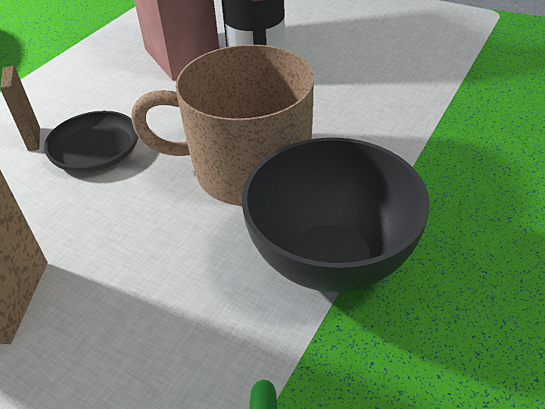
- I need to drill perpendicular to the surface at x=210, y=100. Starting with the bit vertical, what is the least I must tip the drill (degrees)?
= 88
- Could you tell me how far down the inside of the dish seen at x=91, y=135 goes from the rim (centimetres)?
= 0.9
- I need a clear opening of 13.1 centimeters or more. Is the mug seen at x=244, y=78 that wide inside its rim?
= nope
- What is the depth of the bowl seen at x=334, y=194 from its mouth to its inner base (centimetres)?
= 5.0
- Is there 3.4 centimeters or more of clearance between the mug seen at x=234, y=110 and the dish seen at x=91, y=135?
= nope
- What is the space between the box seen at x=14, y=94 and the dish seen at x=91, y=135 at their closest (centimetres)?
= 1.0
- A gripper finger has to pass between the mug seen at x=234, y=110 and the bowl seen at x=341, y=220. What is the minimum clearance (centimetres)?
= 0.8
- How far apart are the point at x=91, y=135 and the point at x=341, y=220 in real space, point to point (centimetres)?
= 21.7
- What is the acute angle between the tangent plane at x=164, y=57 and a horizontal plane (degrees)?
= 89
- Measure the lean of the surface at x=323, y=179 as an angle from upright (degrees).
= 26
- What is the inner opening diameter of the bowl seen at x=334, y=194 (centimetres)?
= 9.7
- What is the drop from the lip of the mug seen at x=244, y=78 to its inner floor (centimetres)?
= 7.1
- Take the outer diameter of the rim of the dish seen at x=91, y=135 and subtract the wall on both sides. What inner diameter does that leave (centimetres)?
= 6.6
